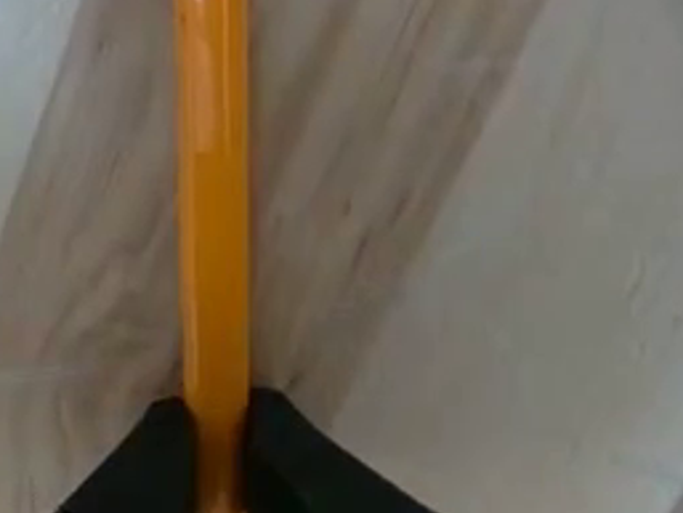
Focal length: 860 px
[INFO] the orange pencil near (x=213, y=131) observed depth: 0.074 m.
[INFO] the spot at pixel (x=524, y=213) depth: 0.083 m.
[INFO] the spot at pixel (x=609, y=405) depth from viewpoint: 0.091 m.
